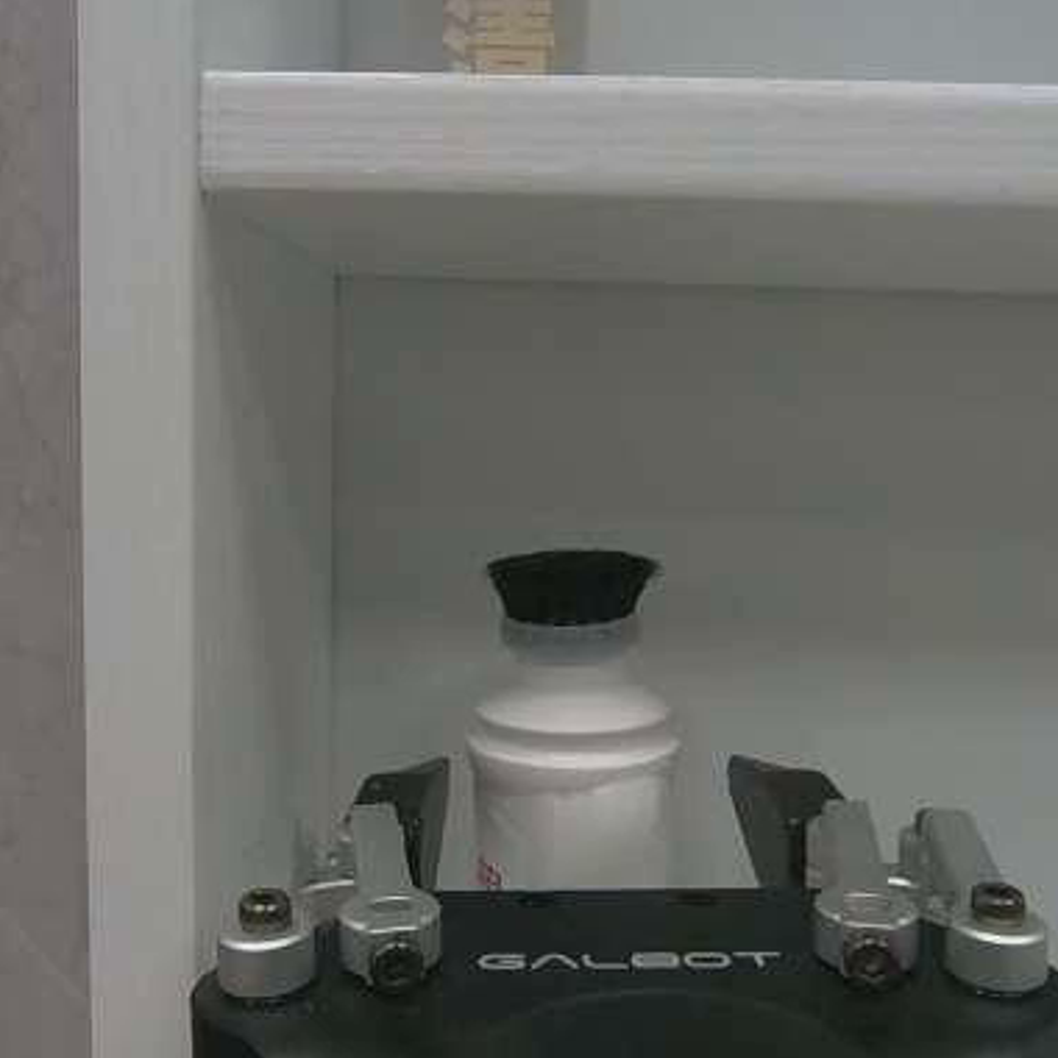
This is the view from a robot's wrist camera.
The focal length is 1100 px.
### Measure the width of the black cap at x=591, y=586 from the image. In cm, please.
Somewhere near 1.3 cm.

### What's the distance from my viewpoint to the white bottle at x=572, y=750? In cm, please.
Around 19.4 cm.

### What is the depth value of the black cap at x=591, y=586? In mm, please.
Close to 196 mm.

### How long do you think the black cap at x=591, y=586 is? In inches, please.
1.1 in end to end.

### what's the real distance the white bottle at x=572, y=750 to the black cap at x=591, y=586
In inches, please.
It comes to 1.2 in.

